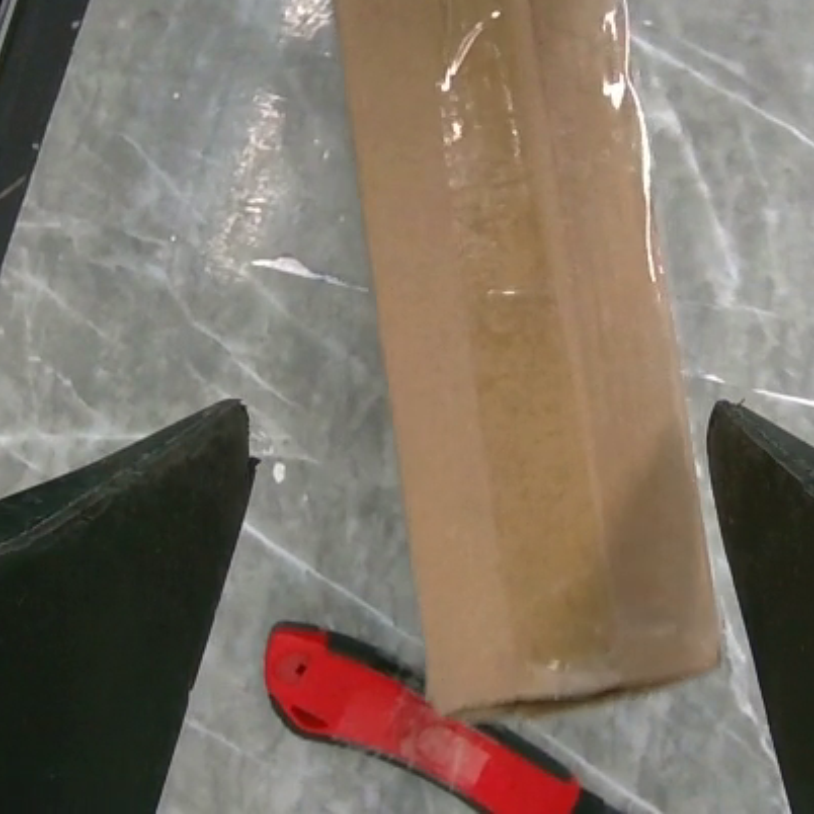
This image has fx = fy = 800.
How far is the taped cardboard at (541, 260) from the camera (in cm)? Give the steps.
Physical size ≈ 5.8 cm
Endpoints: (376, 283), (656, 245)
Size in pixels = sqrt((656 - 376)^2 + (283 - 245)^2) = 283 px
Depth = focal length * physical size / size in pixels = 800 * 5.8 / 283 = 16.4 cm
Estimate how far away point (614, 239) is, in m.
0.163
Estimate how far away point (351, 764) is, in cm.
32.9
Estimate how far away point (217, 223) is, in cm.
34.4
